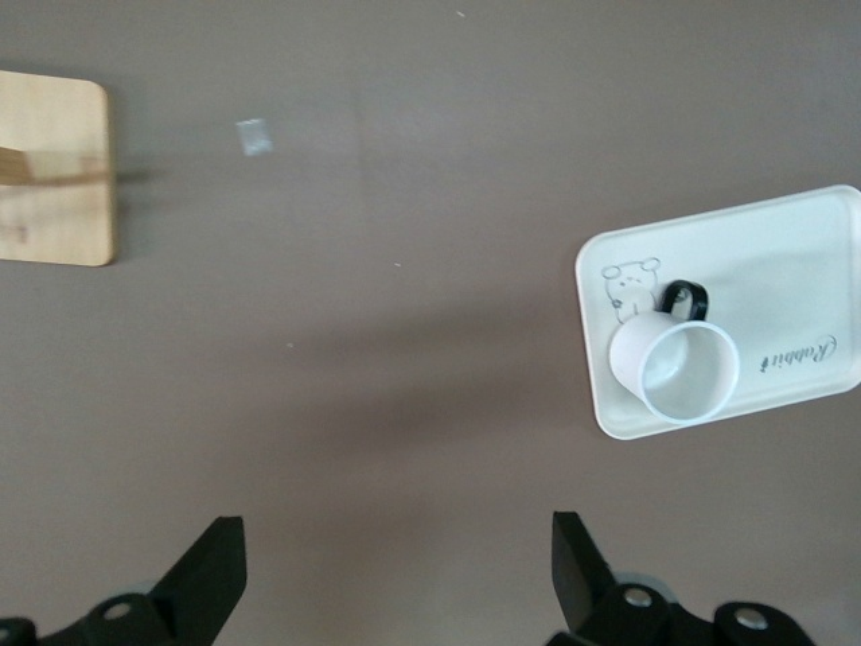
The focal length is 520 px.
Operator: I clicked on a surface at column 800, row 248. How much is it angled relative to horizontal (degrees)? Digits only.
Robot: 0
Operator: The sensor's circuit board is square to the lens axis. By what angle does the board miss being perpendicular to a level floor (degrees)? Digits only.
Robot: 78
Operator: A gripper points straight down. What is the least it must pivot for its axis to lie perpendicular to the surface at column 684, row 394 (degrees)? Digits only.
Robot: 90
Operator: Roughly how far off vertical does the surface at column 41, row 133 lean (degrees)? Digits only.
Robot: 90
